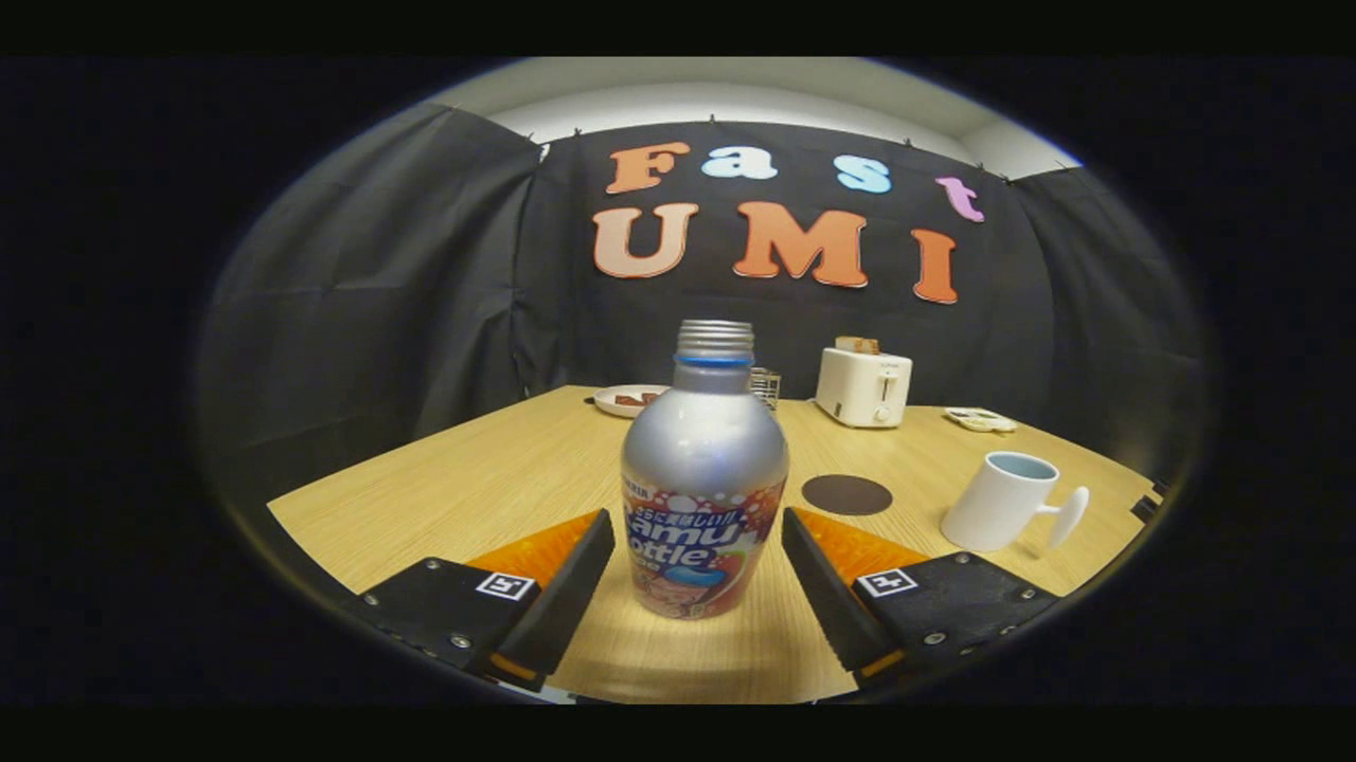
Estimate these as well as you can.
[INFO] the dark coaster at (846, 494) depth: 30.9 cm
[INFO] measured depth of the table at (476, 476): 31.0 cm
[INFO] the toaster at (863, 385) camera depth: 52.9 cm
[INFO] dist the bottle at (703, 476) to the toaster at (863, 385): 50.9 cm
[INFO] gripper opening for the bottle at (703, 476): 6.4 cm
